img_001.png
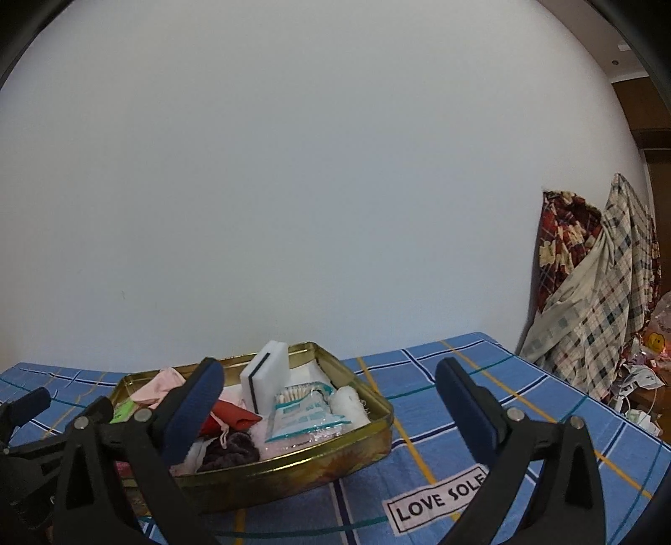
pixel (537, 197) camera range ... 41.2 cm
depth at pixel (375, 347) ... 40.0 cm
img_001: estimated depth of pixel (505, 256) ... 41.9 cm
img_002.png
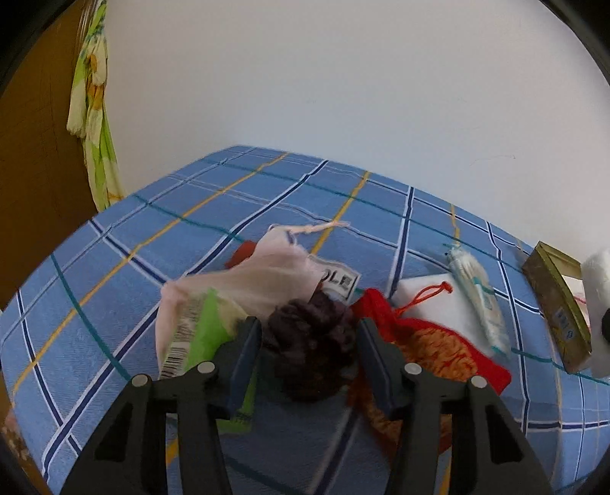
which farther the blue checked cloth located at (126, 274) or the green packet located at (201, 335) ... the blue checked cloth
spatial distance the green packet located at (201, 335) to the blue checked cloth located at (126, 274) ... 14.4 cm
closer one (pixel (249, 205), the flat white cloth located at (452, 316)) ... the flat white cloth located at (452, 316)
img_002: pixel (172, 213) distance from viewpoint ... 24.7 cm
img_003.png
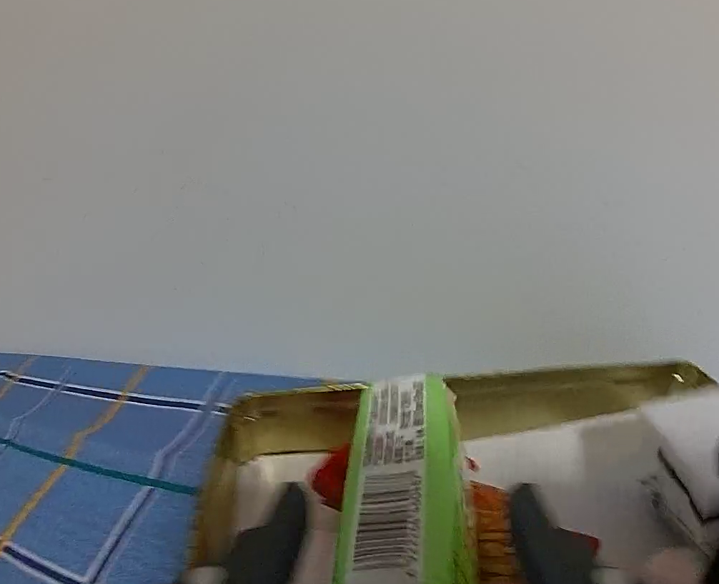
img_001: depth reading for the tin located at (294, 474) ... 14.8 cm
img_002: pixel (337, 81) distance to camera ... 30.2 cm
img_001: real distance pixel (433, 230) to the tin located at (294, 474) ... 37.8 cm
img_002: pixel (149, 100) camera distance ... 45.6 cm
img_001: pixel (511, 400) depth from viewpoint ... 22.1 cm
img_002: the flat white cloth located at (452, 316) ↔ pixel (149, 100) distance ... 83.7 cm
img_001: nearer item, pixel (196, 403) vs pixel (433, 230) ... pixel (196, 403)
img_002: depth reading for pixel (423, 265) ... 22.4 cm
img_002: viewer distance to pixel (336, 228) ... 25.2 cm
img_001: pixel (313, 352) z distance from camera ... 34.6 cm
